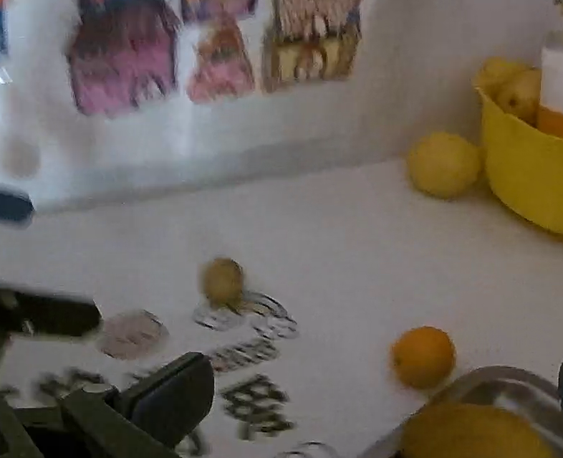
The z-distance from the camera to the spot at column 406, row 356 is 27.6 centimeters.
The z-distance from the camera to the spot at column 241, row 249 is 37.4 centimeters.
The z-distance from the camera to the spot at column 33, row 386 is 26.2 centimeters.
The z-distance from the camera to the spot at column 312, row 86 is 41.1 centimeters.
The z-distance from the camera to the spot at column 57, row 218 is 38.1 centimeters.
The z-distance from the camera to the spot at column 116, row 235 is 37.2 centimeters.
